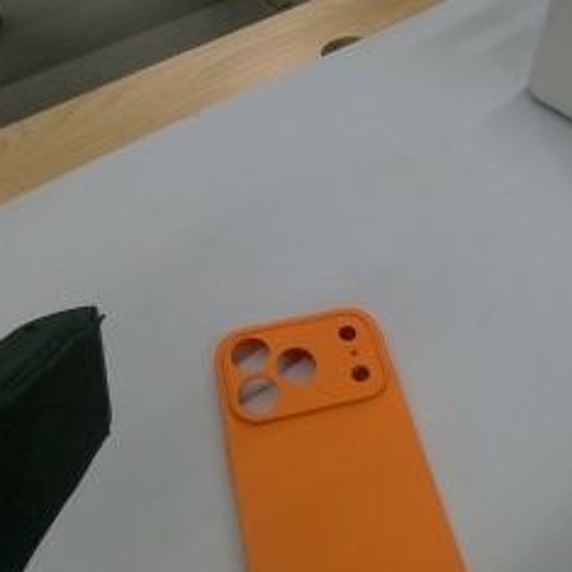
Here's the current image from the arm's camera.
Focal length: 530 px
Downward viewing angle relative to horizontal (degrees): 56°
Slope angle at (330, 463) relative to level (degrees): 0°
